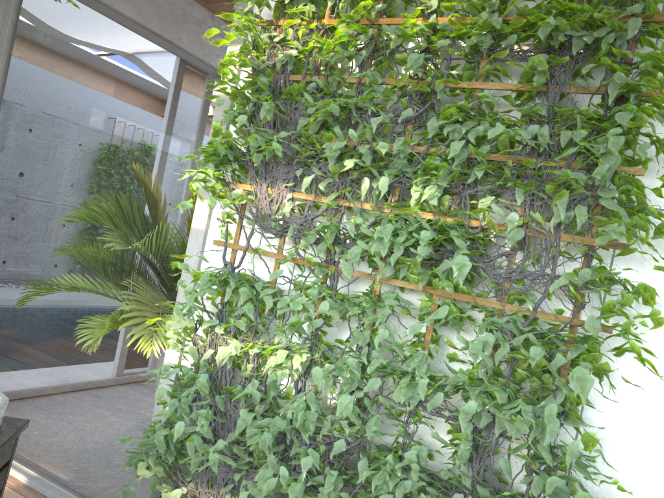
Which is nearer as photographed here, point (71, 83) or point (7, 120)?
point (71, 83)

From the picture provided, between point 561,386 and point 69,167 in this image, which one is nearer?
point 561,386

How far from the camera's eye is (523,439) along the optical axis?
64.4 inches

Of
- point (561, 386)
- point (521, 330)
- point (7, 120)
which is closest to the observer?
point (561, 386)

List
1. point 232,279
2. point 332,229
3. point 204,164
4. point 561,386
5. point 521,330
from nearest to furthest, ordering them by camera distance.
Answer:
point 561,386
point 521,330
point 332,229
point 232,279
point 204,164

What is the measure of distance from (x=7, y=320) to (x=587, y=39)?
292cm

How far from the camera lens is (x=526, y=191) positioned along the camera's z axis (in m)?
1.67

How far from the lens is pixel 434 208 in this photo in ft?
5.93

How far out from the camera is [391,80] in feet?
6.27

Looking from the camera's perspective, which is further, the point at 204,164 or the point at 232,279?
the point at 204,164

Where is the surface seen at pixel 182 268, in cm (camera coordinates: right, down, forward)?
(-57, 8, 221)

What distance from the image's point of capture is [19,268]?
2977 mm

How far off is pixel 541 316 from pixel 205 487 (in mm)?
1338

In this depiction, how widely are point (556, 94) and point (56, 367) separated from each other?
249 cm

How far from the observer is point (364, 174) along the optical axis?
76.2 inches

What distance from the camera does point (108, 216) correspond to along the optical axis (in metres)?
2.71

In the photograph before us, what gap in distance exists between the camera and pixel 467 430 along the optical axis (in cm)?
166

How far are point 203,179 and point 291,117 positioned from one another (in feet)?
1.40

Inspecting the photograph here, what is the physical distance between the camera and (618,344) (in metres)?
1.65

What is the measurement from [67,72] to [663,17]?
2659 mm

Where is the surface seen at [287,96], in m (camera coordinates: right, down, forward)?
(-0.16, -0.55, 2.06)

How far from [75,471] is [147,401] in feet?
1.82

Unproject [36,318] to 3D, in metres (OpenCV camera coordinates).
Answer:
(-1.48, 0.35, 2.88)
